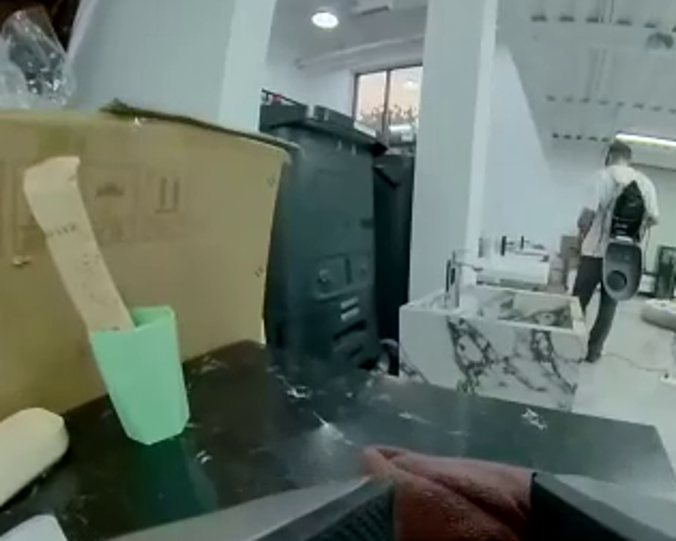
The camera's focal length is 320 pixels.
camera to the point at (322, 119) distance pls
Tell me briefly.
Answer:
About 36.6 inches.
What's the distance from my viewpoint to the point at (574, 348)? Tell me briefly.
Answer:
The point at (574, 348) sits about 21.2 inches away.
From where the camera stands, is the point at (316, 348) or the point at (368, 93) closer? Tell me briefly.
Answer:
The point at (316, 348) is in front.
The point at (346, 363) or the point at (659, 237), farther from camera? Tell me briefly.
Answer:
The point at (659, 237).
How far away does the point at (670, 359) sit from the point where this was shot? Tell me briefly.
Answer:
67.4 inches or so.
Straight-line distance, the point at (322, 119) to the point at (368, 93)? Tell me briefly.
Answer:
I'd say 260.9 inches.
